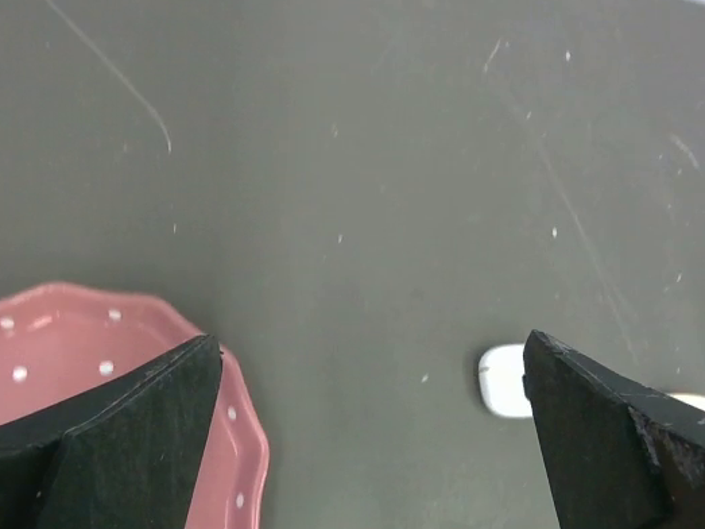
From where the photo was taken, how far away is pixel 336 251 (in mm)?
352

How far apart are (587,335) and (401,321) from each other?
14.1 centimetres

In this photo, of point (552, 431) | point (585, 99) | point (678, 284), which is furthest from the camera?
point (585, 99)

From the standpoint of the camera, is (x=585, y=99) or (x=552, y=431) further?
(x=585, y=99)

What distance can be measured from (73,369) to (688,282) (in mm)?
441

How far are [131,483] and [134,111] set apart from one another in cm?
31.3

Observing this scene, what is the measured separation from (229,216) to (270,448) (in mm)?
147

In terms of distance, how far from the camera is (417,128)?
1.331 ft

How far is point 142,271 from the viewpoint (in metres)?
0.317

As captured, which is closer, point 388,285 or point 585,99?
point 388,285

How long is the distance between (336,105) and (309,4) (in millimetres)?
98

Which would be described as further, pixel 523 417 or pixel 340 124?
pixel 340 124

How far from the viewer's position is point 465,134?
415mm

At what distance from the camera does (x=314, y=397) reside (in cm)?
31.3

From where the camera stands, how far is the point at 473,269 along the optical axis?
37.1 centimetres

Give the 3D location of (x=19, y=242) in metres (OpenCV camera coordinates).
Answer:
(-0.192, -0.013, 0.308)

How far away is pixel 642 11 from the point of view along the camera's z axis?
53.1 centimetres

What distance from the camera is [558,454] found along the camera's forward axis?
0.120 m

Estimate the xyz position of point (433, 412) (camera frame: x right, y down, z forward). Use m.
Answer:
(0.051, 0.093, 0.326)

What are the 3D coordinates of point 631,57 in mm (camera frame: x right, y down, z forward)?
(268, -199, 500)

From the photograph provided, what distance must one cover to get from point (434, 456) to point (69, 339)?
0.218m

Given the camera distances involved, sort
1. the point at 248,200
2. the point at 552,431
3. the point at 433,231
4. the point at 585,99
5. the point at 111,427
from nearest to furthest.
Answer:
the point at 111,427 < the point at 552,431 < the point at 248,200 < the point at 433,231 < the point at 585,99

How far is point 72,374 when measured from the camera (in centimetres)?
27.8
